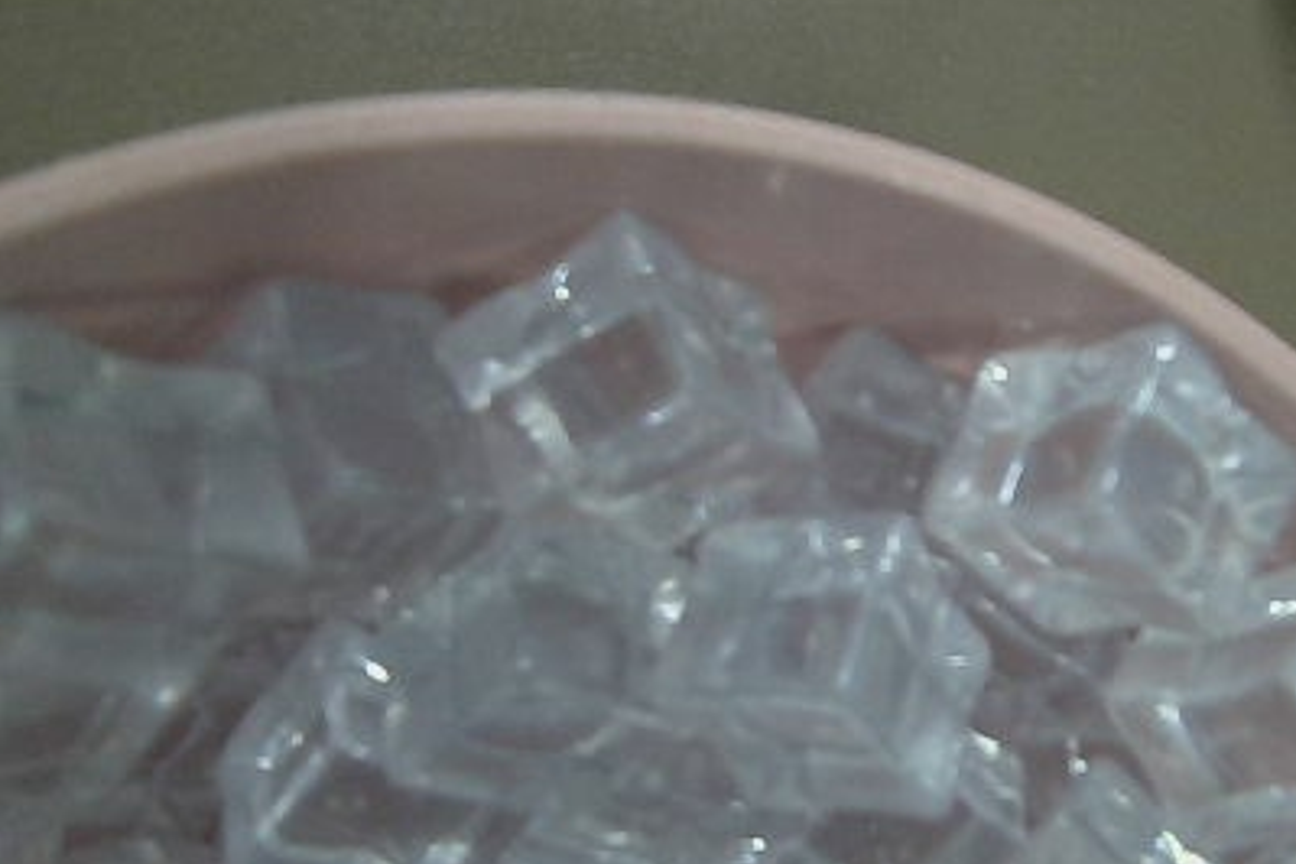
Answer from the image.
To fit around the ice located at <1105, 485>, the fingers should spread 29 mm.
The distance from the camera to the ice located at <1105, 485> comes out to 133 mm.
